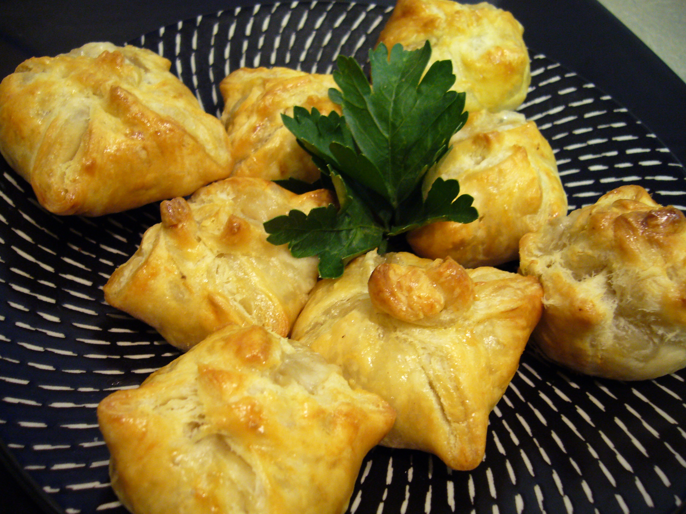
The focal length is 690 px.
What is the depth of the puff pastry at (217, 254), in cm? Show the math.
Opposite edges: (106, 282), (316, 282)
Actual span ≈ 6.5 cm
Apparent span = 316 - 106 = 210 px
Depth = focal length × actual span / apparent span = 690 × 6.5 / 210 = 21.4 cm
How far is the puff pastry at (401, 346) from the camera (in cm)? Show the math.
Opposite edges: (308, 299), (510, 381)
Actual span ≈ 6.5 cm
Apparent span = √((510 - 308)² + (381 - 299)²) = 218 px
Depth = focal length × actual span / apparent span = 690 × 6.5 / 218 = 20.6 cm
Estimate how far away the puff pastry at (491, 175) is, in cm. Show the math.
Opposite edges: (422, 188), (563, 188)
Actual span ≈ 5.0 cm
Apparent span = 563 - 422 = 141 px
Depth = focal length × actual span / apparent span = 690 × 5.0 / 141 = 24.5 cm
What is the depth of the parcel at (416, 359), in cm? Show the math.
Opposite edges: (308, 298), (510, 380)
Actual span ≈ 6.5 cm
Apparent span = √((510 - 308)² + (380 - 298)²) = 218 px
Depth = focal length × actual span / apparent span = 690 × 6.5 / 218 = 20.6 cm
